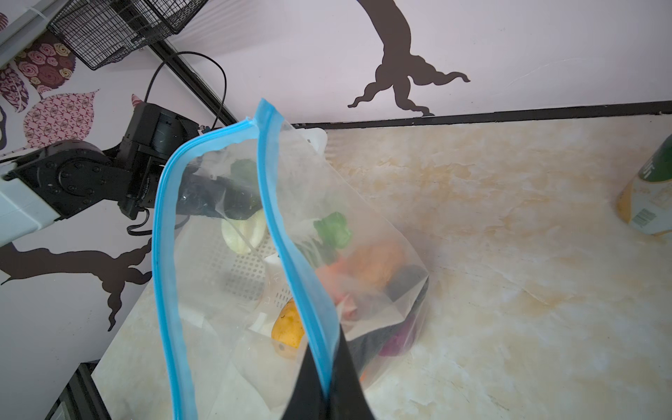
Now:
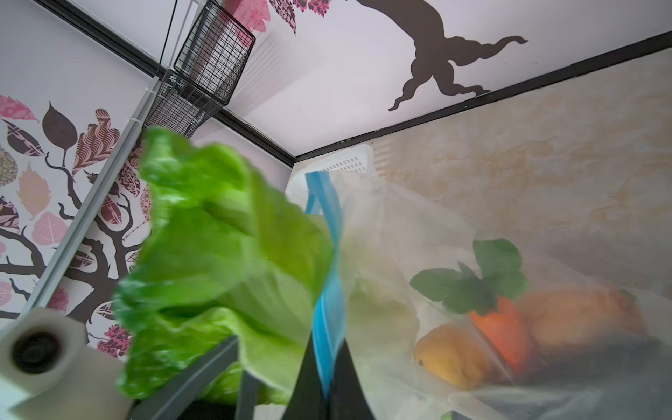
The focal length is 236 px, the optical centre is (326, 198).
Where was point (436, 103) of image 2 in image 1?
[390, 113]
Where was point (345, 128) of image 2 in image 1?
[303, 112]
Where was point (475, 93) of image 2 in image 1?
[422, 114]
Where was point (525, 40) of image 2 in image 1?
[468, 80]
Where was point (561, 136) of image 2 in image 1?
[477, 165]
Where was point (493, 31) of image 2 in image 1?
[448, 62]
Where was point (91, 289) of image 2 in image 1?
out of view
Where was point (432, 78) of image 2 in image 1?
[391, 87]
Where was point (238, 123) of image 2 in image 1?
[185, 69]
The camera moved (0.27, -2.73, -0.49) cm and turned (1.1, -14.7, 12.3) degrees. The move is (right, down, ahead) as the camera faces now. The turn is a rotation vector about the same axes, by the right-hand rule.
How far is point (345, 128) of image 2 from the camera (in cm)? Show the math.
In image 1: (303, 112)
Lens distortion: small
Corrected for the turn = (303, 112) rotated by (-1.1, 14.7, -12.3) degrees = (346, 118)
Disparity in y = 118 - 128 = -10 px
Pixels from centre = 118 - 198 = -80 px
Depth = (focal length * move down - pixels from centre * move ahead) / disparity = (236 * (-2.73) - (-80) * (-0.49)) / (-10) = (-644.28 - 39.2) / (-10) = -683.48 / (-10) = 68.3 cm
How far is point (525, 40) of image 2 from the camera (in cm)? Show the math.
In image 1: (468, 80)
Lens distortion: small, but non-square pixels can throw off triangulation
Depth by eye: about 36.0 cm
